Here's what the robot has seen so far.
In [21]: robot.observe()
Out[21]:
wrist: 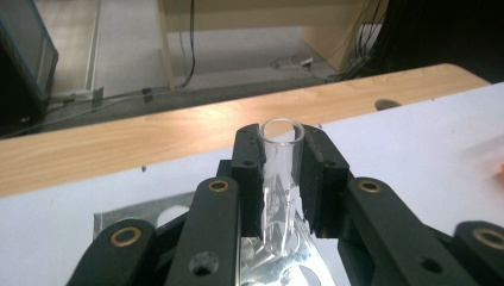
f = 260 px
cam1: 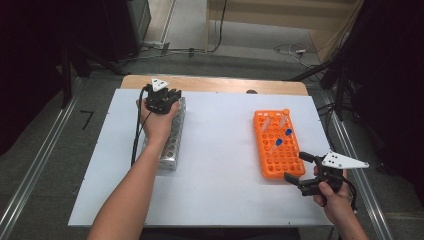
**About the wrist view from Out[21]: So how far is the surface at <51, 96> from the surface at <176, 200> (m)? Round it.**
1.6 m

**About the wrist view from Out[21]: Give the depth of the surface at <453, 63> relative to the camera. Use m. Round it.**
1.1 m

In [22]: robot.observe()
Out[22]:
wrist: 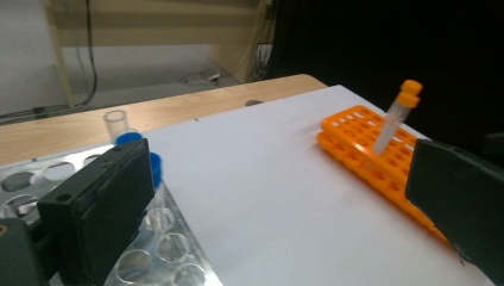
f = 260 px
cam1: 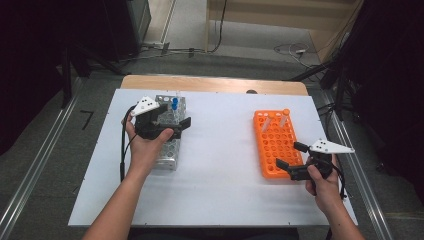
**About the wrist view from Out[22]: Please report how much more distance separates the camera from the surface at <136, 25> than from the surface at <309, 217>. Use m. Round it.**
1.1 m

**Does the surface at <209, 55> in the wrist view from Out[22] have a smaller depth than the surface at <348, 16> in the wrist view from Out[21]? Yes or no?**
no

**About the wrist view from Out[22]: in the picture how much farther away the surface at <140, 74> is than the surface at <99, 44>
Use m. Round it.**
0.5 m

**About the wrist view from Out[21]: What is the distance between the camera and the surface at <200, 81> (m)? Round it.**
1.6 m

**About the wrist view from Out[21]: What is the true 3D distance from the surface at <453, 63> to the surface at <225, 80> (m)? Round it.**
1.2 m

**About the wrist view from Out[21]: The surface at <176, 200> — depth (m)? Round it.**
0.2 m

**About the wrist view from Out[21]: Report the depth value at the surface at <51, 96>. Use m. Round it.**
1.4 m

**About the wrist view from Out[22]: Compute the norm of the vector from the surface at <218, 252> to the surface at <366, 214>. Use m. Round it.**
0.2 m

